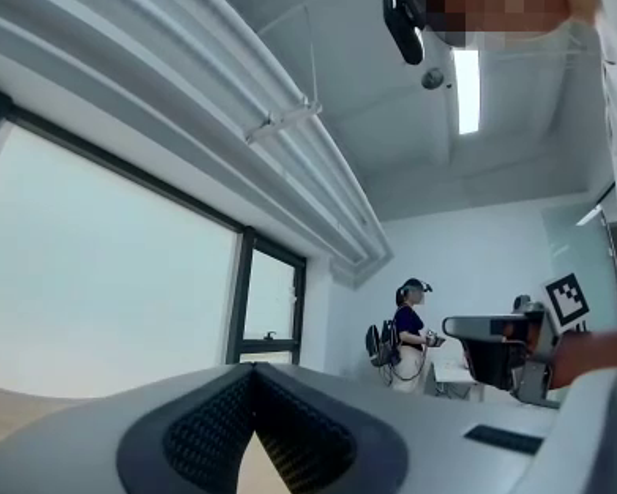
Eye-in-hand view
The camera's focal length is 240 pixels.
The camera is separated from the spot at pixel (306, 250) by 231 cm.
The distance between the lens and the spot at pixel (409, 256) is 305 cm.
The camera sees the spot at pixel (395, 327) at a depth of 215 cm.
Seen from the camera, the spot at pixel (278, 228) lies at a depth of 182 cm.
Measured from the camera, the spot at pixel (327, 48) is 186 cm away.
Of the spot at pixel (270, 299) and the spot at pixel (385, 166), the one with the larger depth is the spot at pixel (385, 166).
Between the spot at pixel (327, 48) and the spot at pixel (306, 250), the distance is 192 cm.
